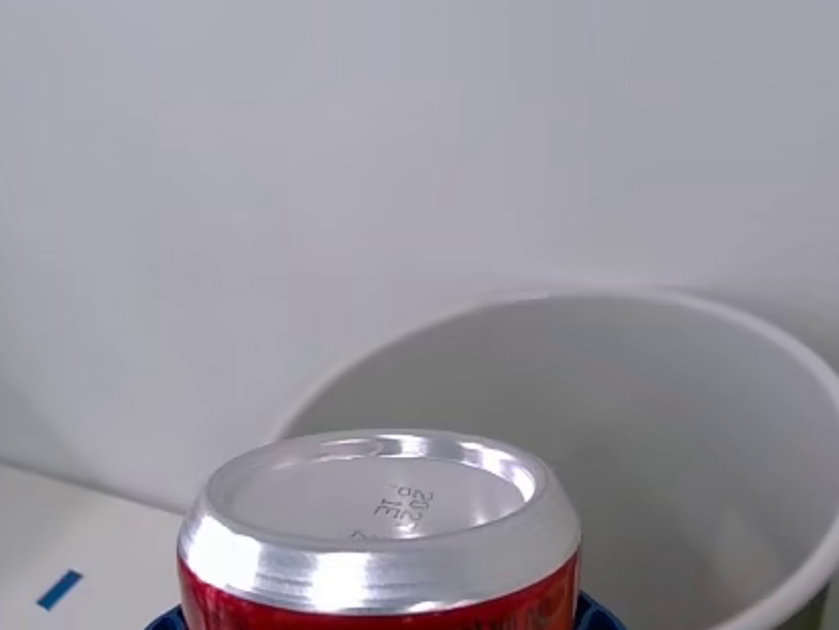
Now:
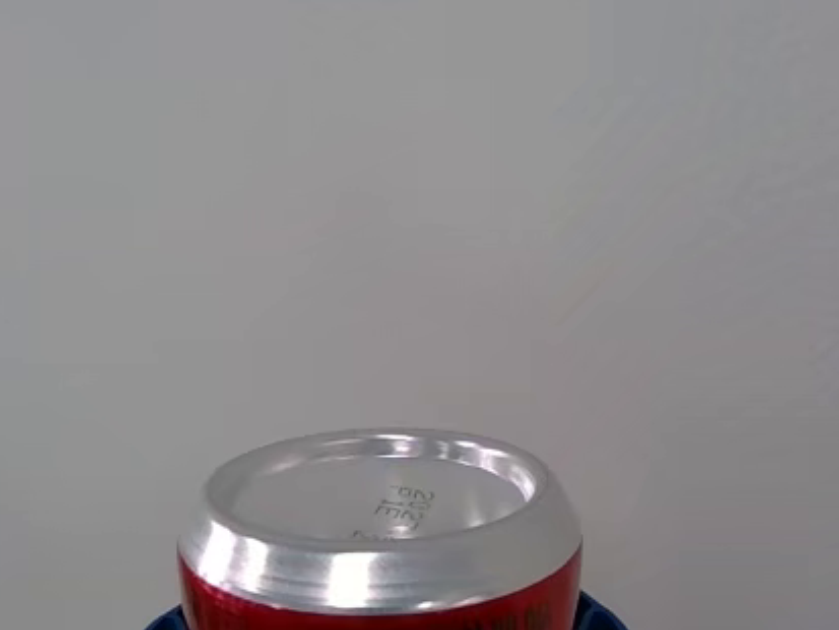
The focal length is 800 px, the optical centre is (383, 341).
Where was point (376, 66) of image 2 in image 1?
out of view
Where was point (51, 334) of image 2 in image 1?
[187, 57]
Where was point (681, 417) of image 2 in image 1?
[583, 15]
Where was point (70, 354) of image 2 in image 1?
[200, 70]
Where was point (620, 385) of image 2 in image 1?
[547, 1]
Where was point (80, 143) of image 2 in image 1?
out of view
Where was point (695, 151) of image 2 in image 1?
out of view
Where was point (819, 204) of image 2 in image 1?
out of view
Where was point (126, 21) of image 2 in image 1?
out of view
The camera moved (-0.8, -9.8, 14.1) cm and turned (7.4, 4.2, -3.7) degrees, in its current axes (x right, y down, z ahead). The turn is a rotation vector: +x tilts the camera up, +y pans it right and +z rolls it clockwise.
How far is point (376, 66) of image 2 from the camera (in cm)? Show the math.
Match in image 1: out of view, so can't triangulate
Depth ≈ 18.6 cm
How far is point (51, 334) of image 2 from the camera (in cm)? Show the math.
Match in image 1: (187, 57)
Lens distortion: small
Corrected for the turn = (187, 57) rotated by (-7.4, -4.2, 3.7) degrees = (148, 151)
Parallax in y = 151 - 334 = -183 px
Pixels from centre = 151 - 341 = -190 px
Depth = (focal length * move down - pixels from centre * move ahead) / parallax = (800 * (-9.8) - (-190) * 14.1) / (-183) = (-7840 - (-2679)) / (-183) = -5161 / (-183) = 28.2 cm
